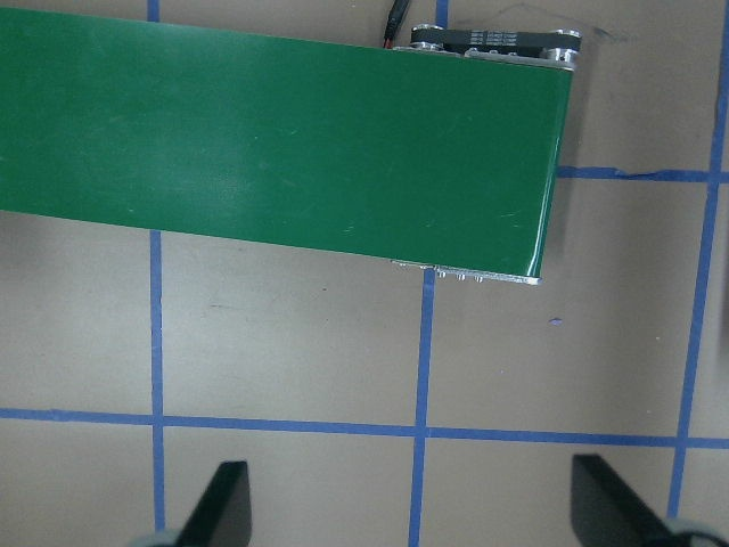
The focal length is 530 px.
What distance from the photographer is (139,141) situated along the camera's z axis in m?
0.391

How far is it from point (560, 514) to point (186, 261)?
42.2 cm

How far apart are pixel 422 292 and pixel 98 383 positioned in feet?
1.027

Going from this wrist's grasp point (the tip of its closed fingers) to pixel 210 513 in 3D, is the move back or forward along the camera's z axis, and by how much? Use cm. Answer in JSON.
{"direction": "back", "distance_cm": 4.4}

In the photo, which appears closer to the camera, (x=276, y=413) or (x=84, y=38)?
(x=84, y=38)

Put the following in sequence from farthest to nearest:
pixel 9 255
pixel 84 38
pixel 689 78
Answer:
pixel 9 255
pixel 689 78
pixel 84 38

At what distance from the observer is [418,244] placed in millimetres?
395

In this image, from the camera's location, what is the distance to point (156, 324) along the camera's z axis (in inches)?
18.97

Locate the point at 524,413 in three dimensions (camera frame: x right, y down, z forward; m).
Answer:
(0.141, 0.132, 0.486)

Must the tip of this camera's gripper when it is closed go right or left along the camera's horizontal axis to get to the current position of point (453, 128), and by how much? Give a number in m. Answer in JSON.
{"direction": "right", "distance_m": 0.050}

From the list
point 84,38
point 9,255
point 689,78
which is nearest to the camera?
point 84,38

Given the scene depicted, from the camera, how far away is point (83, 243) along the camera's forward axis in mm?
473

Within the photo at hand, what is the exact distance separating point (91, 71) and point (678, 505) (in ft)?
2.060

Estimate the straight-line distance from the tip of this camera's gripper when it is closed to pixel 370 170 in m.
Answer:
0.267

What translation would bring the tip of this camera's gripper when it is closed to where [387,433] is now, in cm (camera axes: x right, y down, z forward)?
(0.5, 9.3, 33.2)

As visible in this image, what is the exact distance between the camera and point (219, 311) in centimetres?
47.9

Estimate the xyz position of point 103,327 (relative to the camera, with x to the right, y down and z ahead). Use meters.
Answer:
(-0.247, 0.053, 0.483)

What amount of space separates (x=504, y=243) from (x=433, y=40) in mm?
163

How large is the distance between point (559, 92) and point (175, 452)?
45.6 cm

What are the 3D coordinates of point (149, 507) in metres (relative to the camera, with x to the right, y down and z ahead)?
(-0.214, 0.230, 0.507)

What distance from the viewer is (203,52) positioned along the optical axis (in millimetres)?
383

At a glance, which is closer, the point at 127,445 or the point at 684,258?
the point at 684,258

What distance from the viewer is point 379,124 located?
0.386 meters

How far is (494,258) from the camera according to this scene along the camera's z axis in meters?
0.394

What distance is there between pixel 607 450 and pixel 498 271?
22.9 centimetres

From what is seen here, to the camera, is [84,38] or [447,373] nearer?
[84,38]

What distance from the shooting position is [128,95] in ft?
1.272
